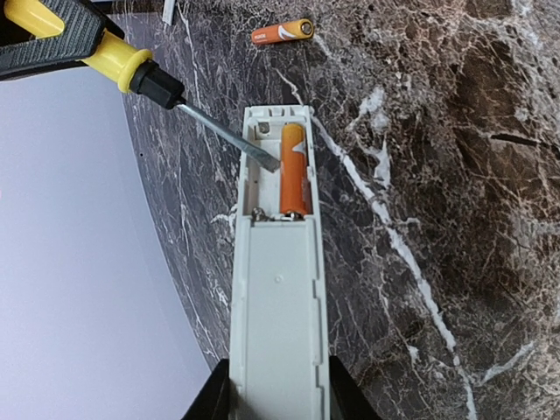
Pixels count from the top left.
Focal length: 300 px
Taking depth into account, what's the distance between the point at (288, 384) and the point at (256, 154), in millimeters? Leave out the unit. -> 82
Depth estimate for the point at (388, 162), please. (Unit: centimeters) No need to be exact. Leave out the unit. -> 12
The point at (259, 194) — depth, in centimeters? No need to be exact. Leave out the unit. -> 11
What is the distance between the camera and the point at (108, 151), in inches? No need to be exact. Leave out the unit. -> 22
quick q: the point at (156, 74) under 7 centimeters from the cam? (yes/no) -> no
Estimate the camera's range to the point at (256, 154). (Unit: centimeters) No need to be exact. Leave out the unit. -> 11
